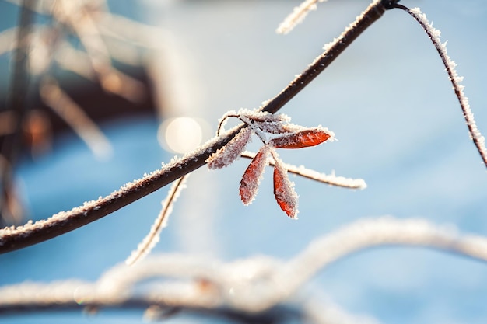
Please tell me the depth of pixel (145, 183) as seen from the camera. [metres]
0.179
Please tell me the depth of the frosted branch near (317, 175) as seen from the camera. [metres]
0.215
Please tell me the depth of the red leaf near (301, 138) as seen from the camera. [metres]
0.200
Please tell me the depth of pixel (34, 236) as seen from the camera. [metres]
0.178
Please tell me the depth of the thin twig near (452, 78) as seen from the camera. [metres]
0.190
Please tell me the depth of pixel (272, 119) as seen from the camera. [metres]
0.190
